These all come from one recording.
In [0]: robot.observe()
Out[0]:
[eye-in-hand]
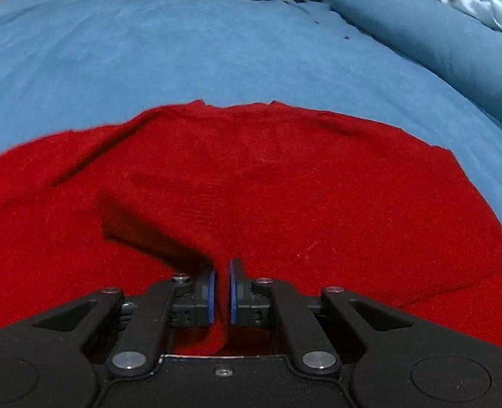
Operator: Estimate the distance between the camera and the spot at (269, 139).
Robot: 0.259 metres
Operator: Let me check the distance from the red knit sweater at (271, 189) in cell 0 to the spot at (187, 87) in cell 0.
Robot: 0.186 metres
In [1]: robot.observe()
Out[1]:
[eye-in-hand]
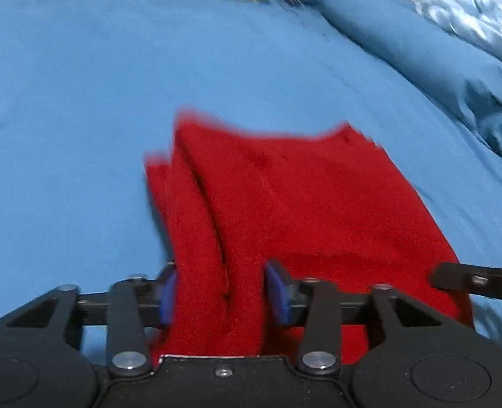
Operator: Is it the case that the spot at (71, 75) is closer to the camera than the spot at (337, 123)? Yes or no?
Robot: yes
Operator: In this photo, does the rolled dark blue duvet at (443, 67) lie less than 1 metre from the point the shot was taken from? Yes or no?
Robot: yes
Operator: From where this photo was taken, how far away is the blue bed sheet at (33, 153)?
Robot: 0.218 metres
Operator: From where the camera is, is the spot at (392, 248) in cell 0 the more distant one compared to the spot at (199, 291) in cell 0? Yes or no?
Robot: yes
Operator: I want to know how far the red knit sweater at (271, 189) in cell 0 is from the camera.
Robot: 0.209 metres
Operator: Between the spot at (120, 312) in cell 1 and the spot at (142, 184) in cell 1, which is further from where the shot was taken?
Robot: the spot at (142, 184) in cell 1
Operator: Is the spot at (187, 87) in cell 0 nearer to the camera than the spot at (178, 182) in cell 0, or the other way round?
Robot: the spot at (178, 182) in cell 0
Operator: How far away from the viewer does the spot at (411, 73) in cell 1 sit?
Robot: 0.661 metres
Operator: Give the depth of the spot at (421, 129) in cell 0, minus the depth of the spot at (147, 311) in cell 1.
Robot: 0.275 metres
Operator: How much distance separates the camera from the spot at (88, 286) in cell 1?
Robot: 0.161 metres
